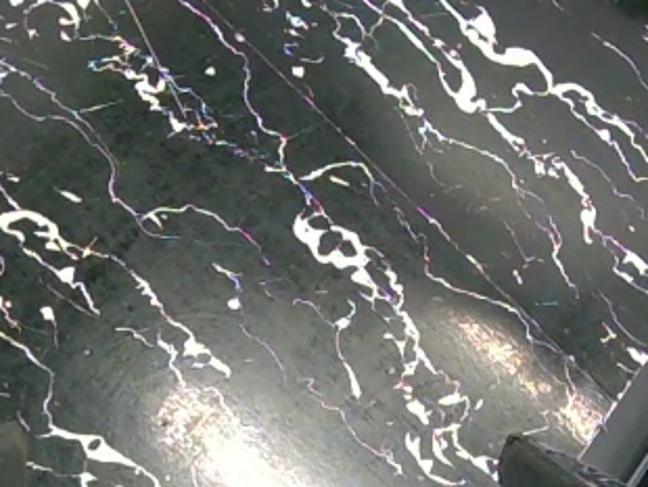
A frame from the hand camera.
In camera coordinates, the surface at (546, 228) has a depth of 482 millimetres.
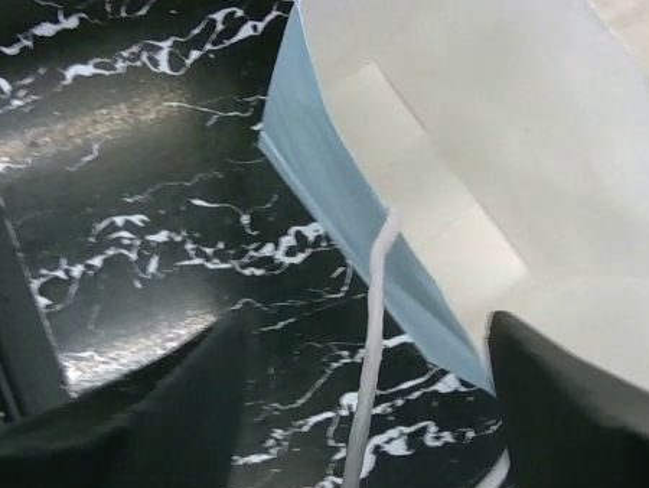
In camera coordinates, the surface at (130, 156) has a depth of 405 millimetres.
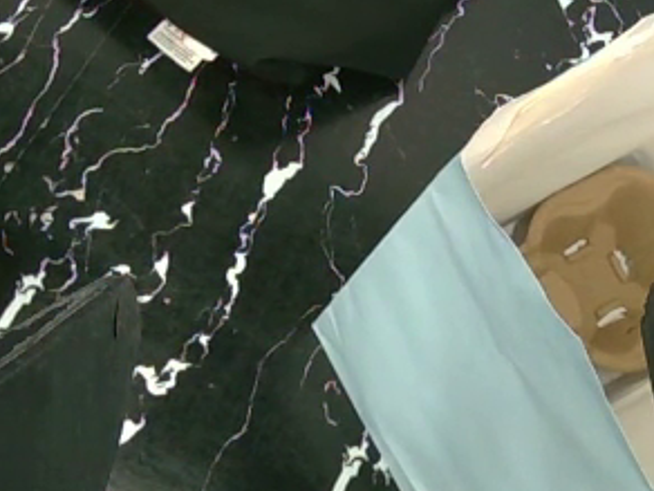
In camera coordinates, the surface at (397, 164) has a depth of 514 millimetres.
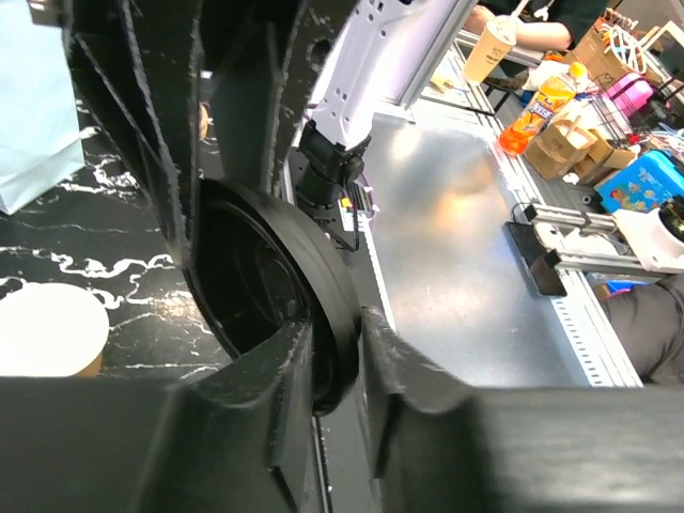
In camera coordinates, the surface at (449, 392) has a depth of 71 millimetres.
